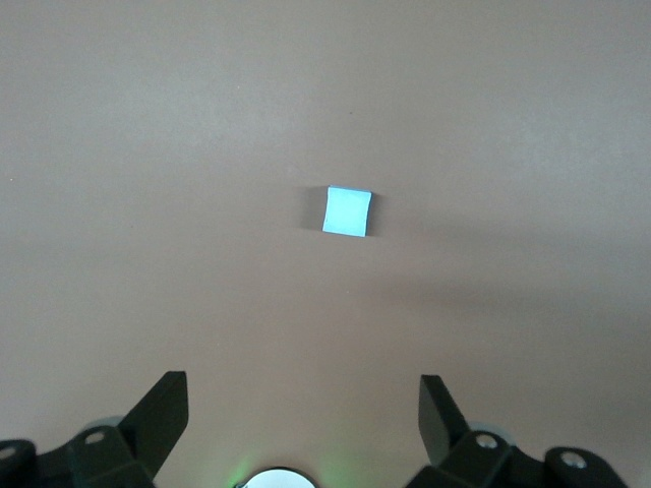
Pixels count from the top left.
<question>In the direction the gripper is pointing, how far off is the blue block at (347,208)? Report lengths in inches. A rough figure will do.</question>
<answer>17 in</answer>
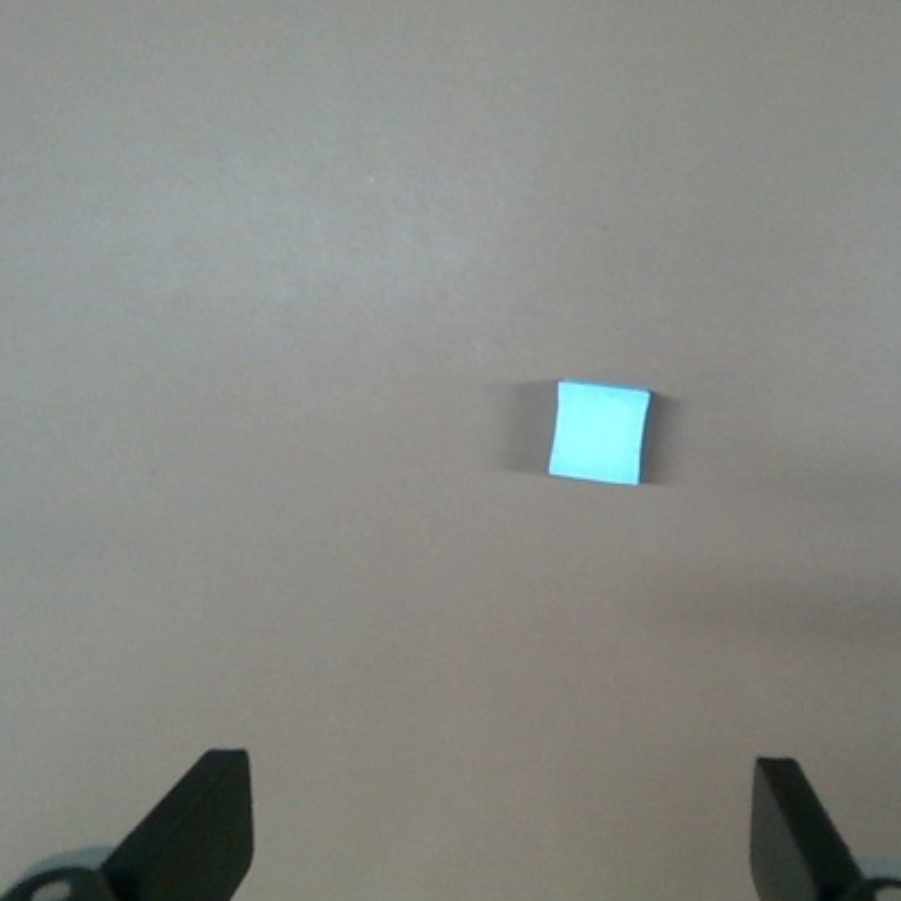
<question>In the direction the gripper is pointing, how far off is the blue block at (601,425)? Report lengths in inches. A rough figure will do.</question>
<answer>17 in</answer>
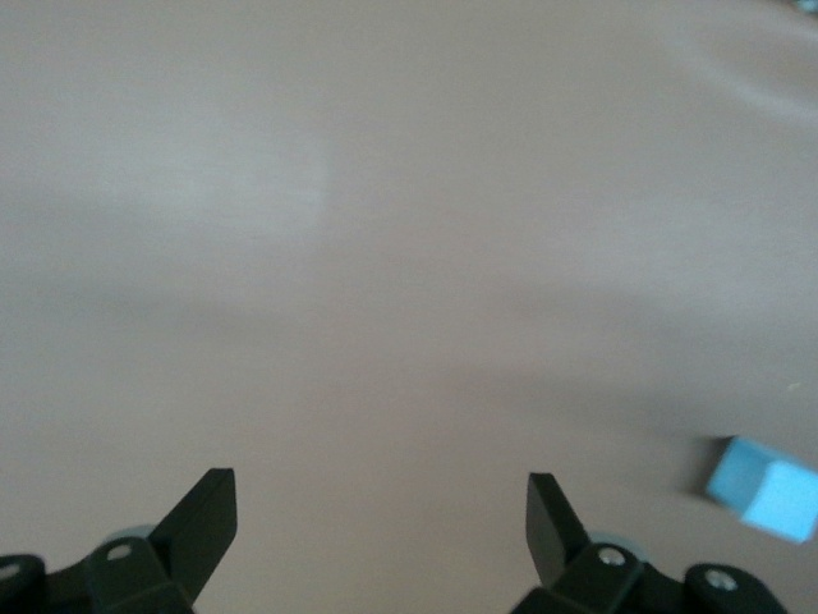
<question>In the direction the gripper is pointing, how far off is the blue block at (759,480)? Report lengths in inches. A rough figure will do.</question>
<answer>10 in</answer>
